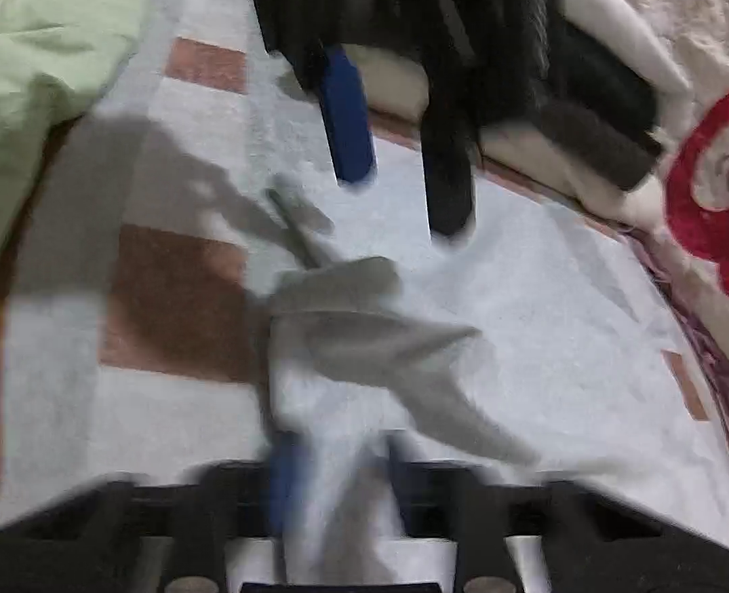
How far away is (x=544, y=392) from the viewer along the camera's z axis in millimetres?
234

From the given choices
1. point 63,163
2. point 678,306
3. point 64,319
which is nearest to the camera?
point 64,319

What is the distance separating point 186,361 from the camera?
0.169 metres

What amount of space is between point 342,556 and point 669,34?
706 mm

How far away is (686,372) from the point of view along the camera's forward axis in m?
0.384

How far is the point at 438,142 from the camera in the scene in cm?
13.3

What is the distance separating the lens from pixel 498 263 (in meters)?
0.308

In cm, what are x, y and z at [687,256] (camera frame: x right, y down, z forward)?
(34.9, -4.9, 46.3)

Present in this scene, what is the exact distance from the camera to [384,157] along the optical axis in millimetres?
328

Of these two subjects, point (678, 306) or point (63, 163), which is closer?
point (63, 163)

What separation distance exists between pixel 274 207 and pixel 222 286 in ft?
0.205

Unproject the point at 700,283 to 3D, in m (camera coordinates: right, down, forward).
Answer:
(0.351, -0.019, 0.442)

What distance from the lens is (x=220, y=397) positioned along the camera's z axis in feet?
0.546

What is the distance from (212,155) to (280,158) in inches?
1.58

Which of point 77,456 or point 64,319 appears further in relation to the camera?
point 64,319

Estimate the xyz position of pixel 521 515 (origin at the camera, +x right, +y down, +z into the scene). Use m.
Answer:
(0.028, 0.038, 0.080)

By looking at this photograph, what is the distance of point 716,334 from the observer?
1.362ft

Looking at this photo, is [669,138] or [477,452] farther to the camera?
[669,138]

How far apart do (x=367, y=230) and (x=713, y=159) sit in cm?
44.7

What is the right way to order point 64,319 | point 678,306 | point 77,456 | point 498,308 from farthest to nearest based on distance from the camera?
1. point 678,306
2. point 498,308
3. point 64,319
4. point 77,456

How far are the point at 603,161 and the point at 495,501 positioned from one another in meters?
0.421

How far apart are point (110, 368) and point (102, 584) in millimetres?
116

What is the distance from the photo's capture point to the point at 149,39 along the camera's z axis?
29.7 cm
